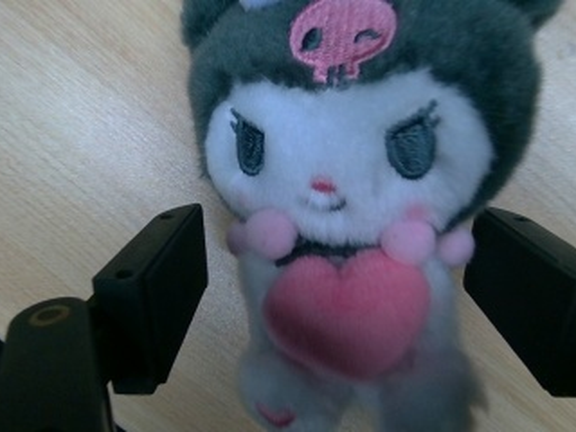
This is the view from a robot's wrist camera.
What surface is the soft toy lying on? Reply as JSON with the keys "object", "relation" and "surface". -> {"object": "soft toy", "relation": "on", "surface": "light wood-grain surface"}
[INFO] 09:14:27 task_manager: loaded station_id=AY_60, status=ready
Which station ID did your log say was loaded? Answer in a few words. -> Station ID AY_60
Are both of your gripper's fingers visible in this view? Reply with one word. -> Yes
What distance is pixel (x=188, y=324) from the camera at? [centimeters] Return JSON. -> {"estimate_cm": 8.7}
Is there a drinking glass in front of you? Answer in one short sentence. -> No, there is no drinking glass in view.
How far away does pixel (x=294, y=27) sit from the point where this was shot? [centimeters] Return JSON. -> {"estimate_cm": 7.1}
